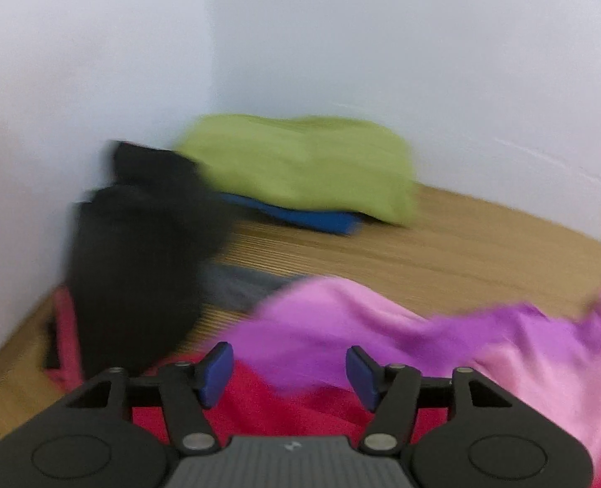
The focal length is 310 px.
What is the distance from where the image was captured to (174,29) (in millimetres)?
455

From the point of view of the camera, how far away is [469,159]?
59.8 centimetres

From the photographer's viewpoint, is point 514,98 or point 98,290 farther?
point 514,98

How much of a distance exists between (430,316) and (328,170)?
0.857ft

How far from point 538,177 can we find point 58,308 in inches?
36.15

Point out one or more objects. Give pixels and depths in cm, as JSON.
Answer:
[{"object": "bamboo mat", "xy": [479, 247], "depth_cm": 45.9}, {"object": "grey cloth", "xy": [246, 284], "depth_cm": 35.2}, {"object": "folded green garment", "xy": [304, 163], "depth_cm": 47.0}]

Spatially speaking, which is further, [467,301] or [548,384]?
[467,301]

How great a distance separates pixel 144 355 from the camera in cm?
26.1

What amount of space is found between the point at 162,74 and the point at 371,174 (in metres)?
0.423

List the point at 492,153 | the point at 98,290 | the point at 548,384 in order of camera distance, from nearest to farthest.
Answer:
1. the point at 548,384
2. the point at 98,290
3. the point at 492,153

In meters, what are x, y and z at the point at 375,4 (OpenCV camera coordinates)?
(0.149, -0.472, 0.461)

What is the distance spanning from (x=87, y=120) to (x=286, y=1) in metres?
0.444

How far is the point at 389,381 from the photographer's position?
92 mm

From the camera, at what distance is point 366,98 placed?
1.926 ft

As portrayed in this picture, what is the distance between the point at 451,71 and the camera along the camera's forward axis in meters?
0.502

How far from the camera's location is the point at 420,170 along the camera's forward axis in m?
0.646

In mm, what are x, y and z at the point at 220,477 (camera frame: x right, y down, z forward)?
(-14, 41, 42)

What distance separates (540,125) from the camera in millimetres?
490
